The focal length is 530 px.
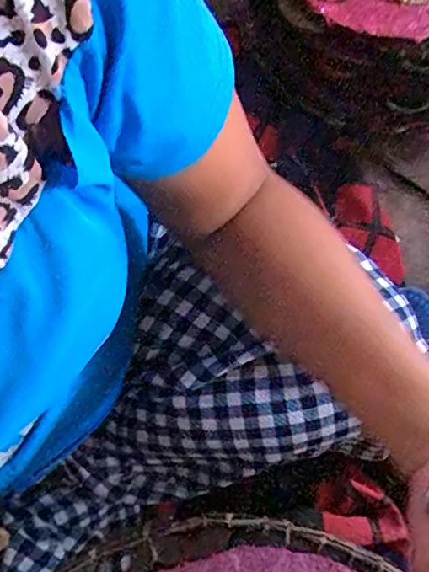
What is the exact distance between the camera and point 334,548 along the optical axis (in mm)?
344

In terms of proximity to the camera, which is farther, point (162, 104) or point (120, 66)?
point (162, 104)

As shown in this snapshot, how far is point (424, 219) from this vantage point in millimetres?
609

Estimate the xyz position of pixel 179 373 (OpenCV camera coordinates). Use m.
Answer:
(-0.026, 0.067, 0.419)

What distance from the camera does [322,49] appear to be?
50.9cm

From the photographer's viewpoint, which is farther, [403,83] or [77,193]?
[403,83]

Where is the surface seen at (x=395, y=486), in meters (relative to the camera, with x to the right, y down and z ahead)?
(0.179, 0.197, 0.521)

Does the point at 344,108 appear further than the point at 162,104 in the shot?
Yes

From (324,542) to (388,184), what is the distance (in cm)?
42.1

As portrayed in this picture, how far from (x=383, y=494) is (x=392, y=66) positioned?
16.61 inches

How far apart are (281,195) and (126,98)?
14.3 cm

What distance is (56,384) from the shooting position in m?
0.305

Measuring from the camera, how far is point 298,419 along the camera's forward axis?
15.61 inches

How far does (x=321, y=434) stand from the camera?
0.406m

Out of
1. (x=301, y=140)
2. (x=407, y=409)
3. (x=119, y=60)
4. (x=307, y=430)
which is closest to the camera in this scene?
(x=119, y=60)

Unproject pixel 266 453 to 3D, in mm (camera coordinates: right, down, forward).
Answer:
(41, 129, 415)

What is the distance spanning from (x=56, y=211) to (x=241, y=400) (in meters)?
0.228

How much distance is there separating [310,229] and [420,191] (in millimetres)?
338

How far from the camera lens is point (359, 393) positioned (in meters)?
0.307

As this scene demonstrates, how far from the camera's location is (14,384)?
27.8 cm

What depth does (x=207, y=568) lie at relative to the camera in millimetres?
349

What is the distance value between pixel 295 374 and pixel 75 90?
261 millimetres

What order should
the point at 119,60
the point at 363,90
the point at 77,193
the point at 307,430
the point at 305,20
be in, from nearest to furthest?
1. the point at 119,60
2. the point at 77,193
3. the point at 307,430
4. the point at 305,20
5. the point at 363,90
